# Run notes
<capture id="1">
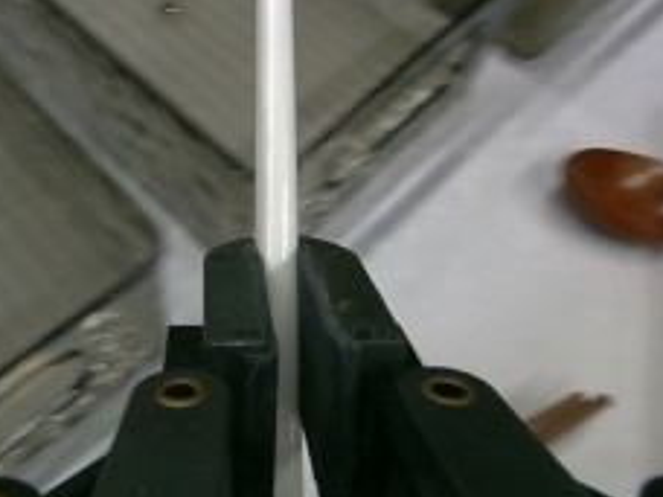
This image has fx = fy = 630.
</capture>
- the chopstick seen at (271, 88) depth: 11.0 cm
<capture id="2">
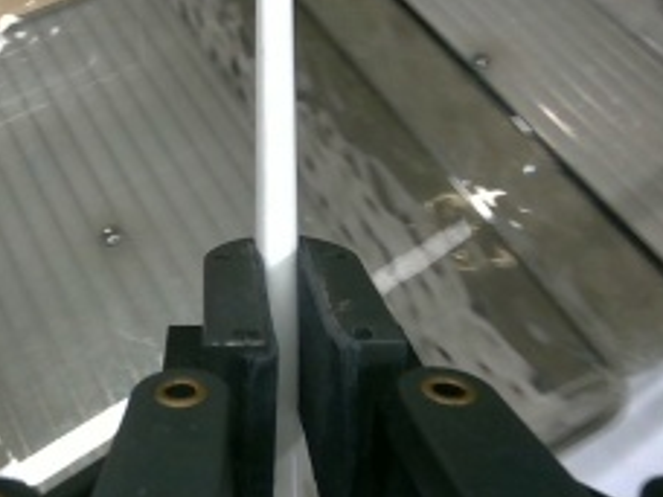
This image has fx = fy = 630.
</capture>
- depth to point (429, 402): 7.1 cm
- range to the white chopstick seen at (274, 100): 11.2 cm
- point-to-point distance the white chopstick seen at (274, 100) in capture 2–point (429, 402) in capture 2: 6.3 cm
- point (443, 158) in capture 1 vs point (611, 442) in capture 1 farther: Point (443, 158) in capture 1
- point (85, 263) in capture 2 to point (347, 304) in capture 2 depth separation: 13.2 cm
